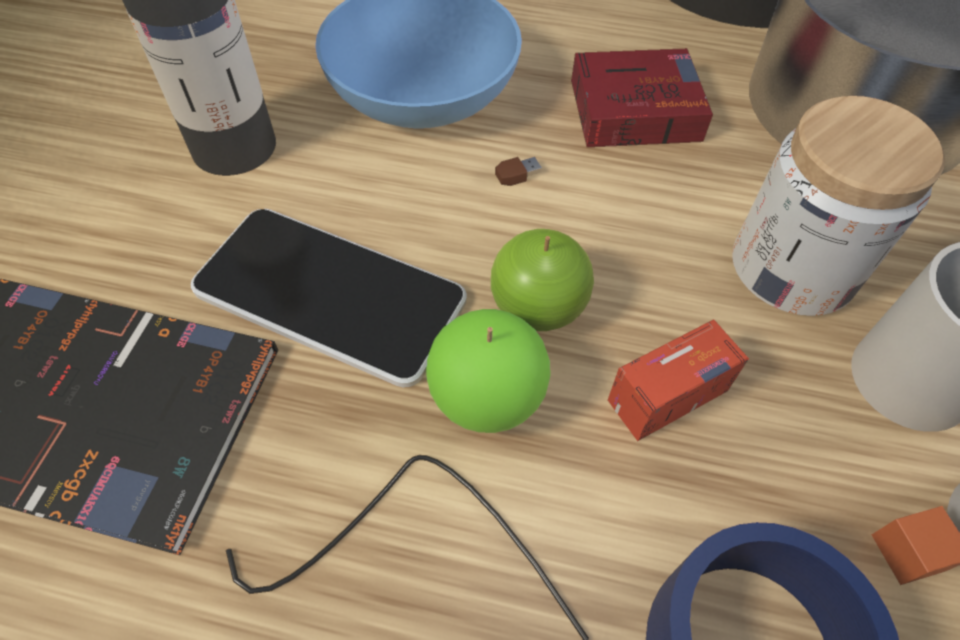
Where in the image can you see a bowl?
(418, 57)

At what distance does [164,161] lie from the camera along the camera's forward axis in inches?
19.53

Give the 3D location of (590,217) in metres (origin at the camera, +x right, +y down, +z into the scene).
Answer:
(0.074, -0.069, 0.472)

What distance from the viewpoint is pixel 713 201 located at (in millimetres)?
481

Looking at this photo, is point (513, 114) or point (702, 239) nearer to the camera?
point (702, 239)

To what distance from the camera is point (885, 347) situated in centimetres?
37.4

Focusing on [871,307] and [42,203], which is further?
[42,203]

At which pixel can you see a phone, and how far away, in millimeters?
[331, 295], 424 millimeters

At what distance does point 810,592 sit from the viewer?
0.325 meters

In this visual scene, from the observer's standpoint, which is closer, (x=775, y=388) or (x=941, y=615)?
(x=941, y=615)

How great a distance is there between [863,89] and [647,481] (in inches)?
11.24

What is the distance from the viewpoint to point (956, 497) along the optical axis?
0.360 m

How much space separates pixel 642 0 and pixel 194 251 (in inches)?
16.94

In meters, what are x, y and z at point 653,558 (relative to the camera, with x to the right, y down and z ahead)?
(0.086, 0.118, 0.348)

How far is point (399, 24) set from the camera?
55.3 centimetres

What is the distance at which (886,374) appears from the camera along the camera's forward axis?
377 mm

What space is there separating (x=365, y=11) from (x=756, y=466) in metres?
0.425

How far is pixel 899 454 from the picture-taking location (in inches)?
14.95

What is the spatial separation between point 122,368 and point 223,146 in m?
0.164
